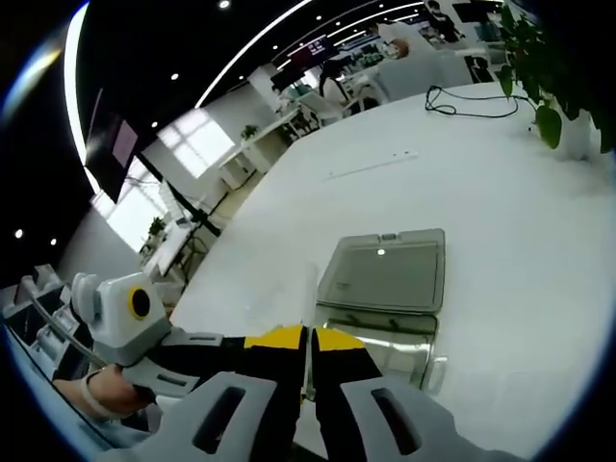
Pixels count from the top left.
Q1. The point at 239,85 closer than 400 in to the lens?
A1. Yes.

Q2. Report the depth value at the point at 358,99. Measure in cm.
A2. 170.6 cm from the camera.

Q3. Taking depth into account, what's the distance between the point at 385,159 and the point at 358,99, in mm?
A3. Best guess: 1756 mm.

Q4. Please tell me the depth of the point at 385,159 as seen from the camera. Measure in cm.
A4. The camera is 46.5 cm from the point at 385,159.

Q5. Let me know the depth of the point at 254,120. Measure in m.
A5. It's roughly 5.070 m from the lens.

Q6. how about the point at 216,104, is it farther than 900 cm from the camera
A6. No.

